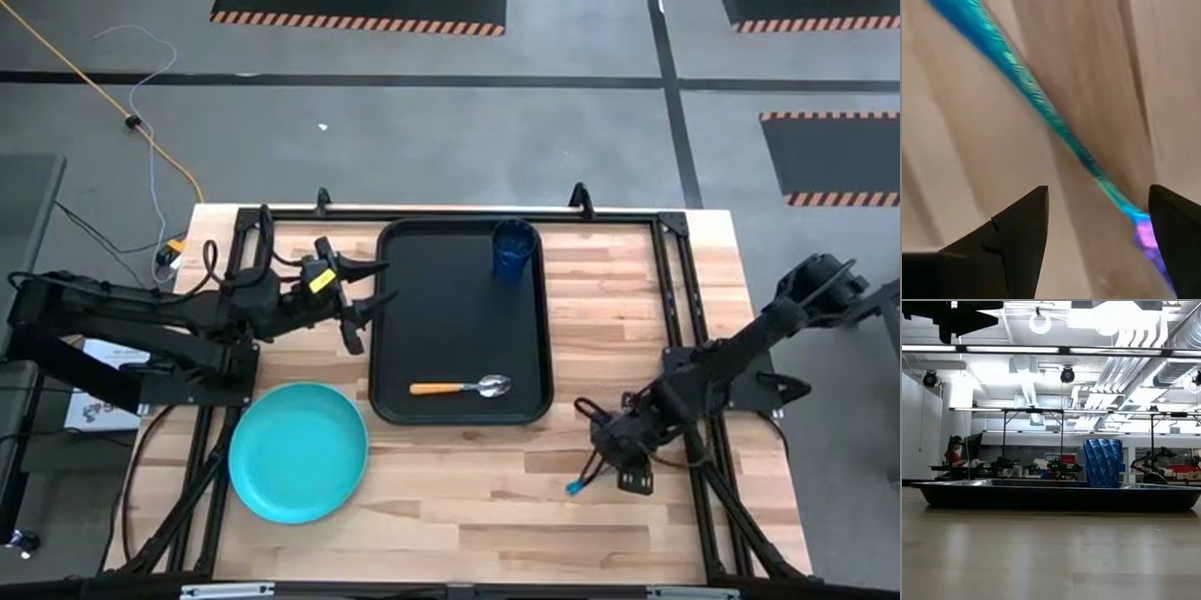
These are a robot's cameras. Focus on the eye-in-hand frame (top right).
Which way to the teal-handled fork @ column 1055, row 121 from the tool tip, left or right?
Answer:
left
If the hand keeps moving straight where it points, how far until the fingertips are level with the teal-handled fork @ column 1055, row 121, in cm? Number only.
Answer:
2.3
